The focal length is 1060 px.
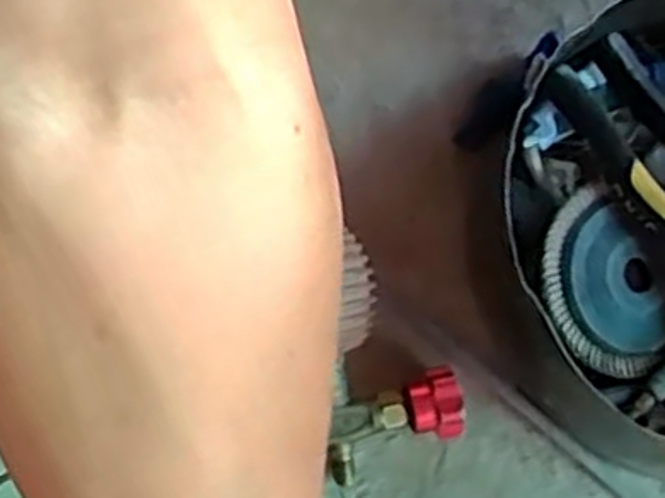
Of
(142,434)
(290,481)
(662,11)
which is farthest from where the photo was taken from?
(662,11)

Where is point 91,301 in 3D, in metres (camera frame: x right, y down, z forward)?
(-0.056, 0.012, 0.242)

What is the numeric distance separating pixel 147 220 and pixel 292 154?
0.119ft

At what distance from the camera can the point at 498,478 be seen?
529mm

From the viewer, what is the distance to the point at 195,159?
0.23 meters

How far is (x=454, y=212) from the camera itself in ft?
1.80

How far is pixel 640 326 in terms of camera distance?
0.49 m

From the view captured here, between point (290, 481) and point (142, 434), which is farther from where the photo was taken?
point (290, 481)

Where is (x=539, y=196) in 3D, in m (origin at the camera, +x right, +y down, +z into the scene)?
(0.099, -0.025, 0.511)

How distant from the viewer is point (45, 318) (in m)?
0.25

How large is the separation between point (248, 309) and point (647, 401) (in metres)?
0.30

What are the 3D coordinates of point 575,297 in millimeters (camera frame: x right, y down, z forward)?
(110, 22, 488)

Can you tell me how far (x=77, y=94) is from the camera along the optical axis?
0.22 m

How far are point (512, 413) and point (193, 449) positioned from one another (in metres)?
0.30

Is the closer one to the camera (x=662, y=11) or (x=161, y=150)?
(x=161, y=150)

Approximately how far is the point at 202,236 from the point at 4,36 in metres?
0.06

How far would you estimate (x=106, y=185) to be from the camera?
0.758 feet

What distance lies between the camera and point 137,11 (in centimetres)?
21.0

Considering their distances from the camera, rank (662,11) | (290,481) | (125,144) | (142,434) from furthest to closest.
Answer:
(662,11), (290,481), (142,434), (125,144)

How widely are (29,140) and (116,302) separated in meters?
0.04

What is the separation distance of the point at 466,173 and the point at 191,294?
1.068 feet

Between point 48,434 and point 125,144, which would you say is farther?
point 48,434

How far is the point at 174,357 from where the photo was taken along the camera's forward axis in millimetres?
248
